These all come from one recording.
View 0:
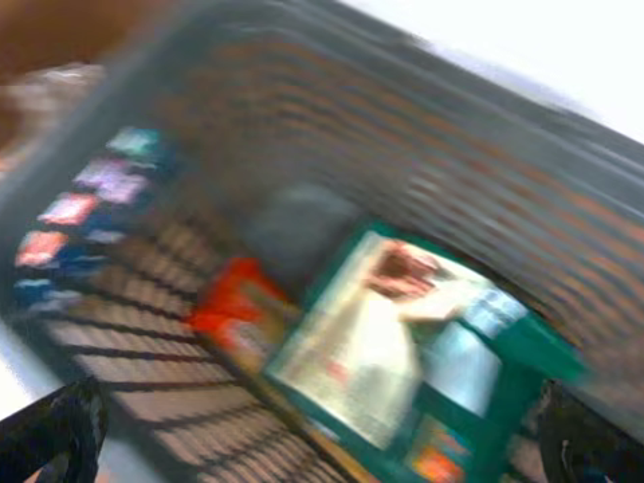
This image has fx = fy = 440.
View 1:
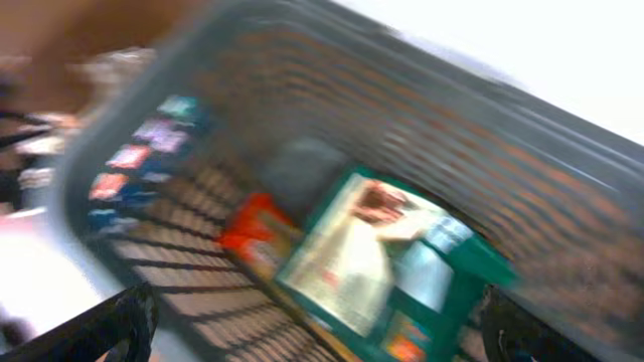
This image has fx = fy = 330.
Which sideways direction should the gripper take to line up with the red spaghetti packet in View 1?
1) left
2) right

1

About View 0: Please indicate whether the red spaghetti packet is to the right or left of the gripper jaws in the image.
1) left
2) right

1

